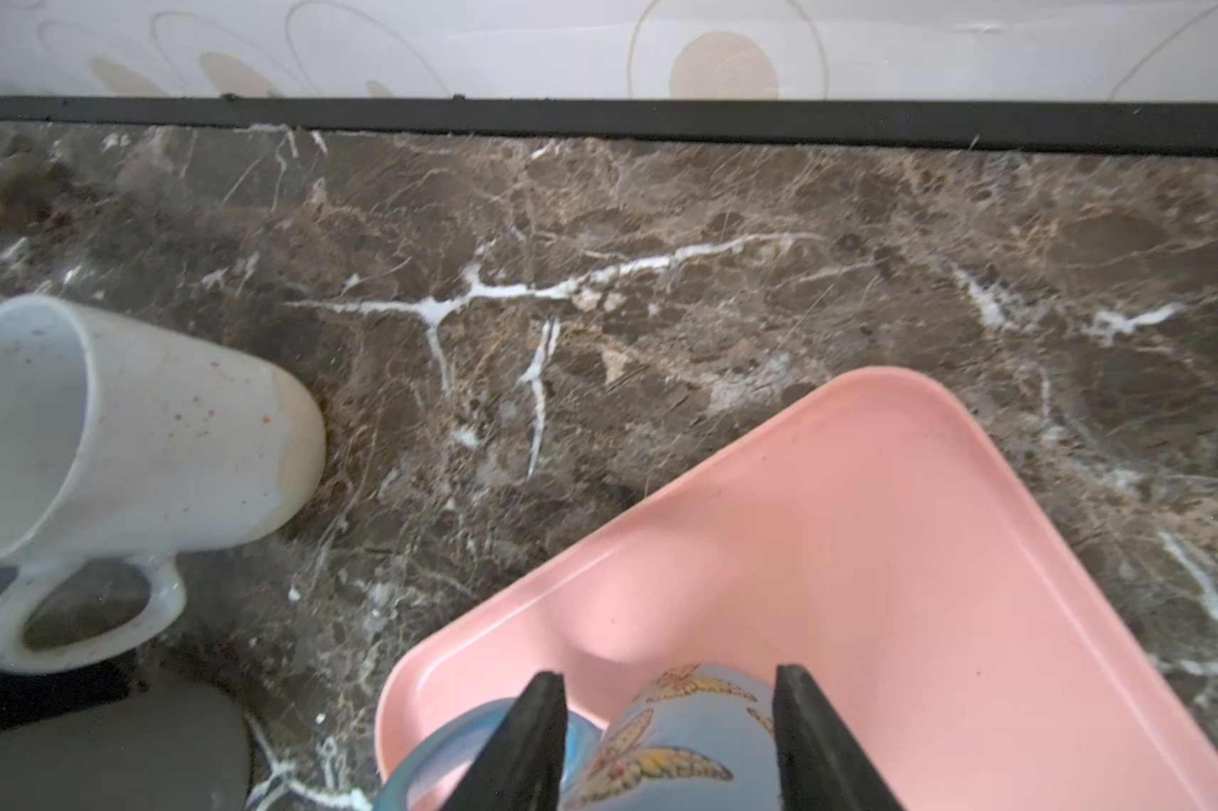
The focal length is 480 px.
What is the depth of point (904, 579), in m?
0.176
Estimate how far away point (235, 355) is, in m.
0.216
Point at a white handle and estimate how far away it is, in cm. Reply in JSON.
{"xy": [166, 596], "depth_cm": 20.1}
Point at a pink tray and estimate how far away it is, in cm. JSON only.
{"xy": [859, 549], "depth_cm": 18.1}
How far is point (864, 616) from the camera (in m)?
0.177
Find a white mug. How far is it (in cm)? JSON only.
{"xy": [156, 442], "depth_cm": 17.1}
